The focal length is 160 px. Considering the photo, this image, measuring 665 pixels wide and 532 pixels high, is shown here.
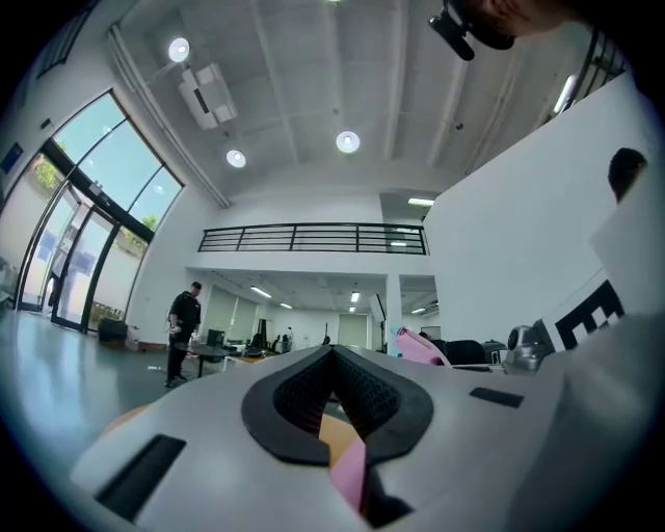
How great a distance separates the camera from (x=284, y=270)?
2.839m

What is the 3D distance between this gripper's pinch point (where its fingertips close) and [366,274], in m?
2.668

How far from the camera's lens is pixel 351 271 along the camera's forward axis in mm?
2703

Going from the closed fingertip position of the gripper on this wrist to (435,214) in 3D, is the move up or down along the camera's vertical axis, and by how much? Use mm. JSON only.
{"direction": "up", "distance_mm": 1026}

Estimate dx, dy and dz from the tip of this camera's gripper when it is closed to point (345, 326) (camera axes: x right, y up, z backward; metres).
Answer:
(0.563, -2.530, -6.491)

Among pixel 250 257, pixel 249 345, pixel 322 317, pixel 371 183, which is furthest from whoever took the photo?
pixel 322 317

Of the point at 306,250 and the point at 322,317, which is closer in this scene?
the point at 306,250

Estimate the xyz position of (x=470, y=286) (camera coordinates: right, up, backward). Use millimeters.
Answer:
(1829, -245, -1685)

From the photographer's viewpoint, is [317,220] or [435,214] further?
[317,220]

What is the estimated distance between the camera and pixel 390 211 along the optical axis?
4420 millimetres

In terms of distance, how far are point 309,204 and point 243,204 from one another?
204.6 centimetres

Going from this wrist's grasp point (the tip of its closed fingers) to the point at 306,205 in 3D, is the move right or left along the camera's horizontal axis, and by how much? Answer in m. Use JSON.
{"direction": "left", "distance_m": 0.663}

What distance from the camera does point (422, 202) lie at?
4.054 metres

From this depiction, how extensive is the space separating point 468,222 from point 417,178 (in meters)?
2.575

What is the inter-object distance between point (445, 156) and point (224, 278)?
7.596m

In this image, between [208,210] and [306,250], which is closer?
[306,250]

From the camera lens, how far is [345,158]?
390.9 centimetres

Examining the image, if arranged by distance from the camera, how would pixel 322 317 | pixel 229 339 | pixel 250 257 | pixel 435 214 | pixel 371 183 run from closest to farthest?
pixel 435 214 < pixel 250 257 < pixel 371 183 < pixel 229 339 < pixel 322 317

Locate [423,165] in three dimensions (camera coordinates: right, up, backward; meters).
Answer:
(2.634, 2.967, -3.699)

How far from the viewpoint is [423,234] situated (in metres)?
3.018

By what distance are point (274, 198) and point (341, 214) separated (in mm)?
1949

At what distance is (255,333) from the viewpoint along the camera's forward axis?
6.090 metres

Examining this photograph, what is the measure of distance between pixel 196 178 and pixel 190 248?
193.2cm

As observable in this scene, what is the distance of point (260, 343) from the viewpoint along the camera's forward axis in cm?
576.3

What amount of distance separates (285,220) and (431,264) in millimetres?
3279

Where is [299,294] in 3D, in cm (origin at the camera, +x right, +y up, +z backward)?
(-103.9, -85.3, -489.2)

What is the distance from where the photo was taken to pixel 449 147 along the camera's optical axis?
307.1 centimetres
